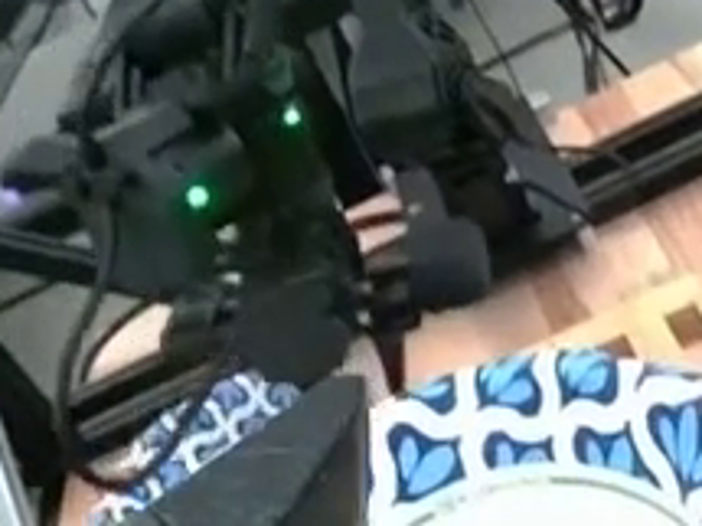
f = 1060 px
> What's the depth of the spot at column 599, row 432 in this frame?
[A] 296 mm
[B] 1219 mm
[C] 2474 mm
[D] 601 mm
[A] 296 mm
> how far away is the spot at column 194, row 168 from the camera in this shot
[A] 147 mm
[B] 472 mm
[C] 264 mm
[B] 472 mm
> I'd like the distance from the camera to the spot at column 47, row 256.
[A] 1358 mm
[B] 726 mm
[B] 726 mm
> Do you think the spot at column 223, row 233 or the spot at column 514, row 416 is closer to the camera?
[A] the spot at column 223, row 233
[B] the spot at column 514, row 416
[B] the spot at column 514, row 416
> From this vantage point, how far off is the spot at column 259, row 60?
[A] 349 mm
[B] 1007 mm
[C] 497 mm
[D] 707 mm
[C] 497 mm
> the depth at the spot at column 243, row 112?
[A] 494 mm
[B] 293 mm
[A] 494 mm
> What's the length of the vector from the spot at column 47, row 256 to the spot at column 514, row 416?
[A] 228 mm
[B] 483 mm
[B] 483 mm
